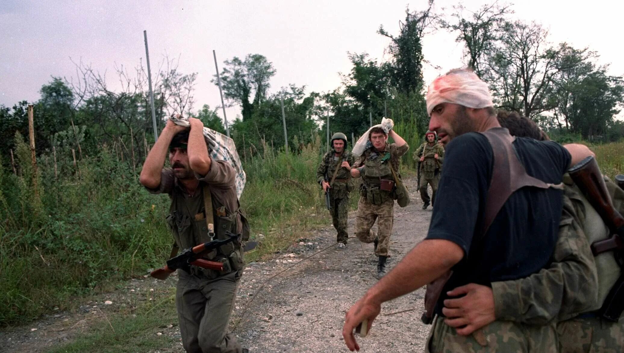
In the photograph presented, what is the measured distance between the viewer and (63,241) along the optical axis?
5664 millimetres

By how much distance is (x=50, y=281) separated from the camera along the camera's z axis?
17.5 feet

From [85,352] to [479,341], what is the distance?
11.8 ft

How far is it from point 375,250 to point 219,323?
4.12 meters

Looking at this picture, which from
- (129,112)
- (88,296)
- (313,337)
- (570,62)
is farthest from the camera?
(570,62)

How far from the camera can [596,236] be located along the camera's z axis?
1705mm

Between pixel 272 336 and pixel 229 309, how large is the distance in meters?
1.34

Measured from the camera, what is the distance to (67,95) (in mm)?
10734

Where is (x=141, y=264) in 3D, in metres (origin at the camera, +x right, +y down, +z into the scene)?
(-2.14, 1.11, 6.11)

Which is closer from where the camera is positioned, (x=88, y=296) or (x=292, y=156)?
(x=88, y=296)

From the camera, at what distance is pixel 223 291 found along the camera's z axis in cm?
316

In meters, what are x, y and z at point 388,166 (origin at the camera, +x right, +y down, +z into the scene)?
(1.02, -0.14, 6.52)

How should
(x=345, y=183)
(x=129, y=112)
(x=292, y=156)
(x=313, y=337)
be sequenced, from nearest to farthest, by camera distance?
(x=313, y=337), (x=345, y=183), (x=129, y=112), (x=292, y=156)

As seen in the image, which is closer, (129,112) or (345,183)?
(345,183)

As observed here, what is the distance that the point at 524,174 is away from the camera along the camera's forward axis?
157 centimetres

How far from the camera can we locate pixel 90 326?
463 centimetres

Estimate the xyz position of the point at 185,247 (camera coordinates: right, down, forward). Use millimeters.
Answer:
(-875, 487, 3352)

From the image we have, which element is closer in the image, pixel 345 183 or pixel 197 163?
pixel 197 163

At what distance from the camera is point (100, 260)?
5695 mm

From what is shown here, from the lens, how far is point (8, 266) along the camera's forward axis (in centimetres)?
514

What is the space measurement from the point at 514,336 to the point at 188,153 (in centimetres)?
221

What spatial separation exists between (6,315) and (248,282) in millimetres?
2494

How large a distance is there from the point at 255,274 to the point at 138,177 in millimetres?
2587
